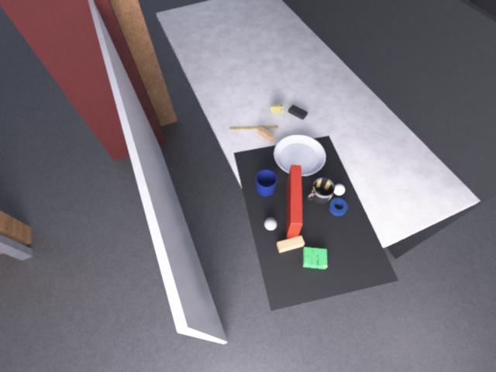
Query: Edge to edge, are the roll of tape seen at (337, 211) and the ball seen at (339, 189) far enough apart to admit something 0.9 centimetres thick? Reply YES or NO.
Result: YES
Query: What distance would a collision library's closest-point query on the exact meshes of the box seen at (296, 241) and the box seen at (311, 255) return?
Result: 1.1 centimetres
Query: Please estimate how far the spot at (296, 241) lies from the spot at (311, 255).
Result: 6.2 centimetres
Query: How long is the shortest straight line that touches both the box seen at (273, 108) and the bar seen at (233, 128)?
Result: 7.3 centimetres
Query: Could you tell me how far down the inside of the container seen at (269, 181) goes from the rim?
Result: 6.5 centimetres
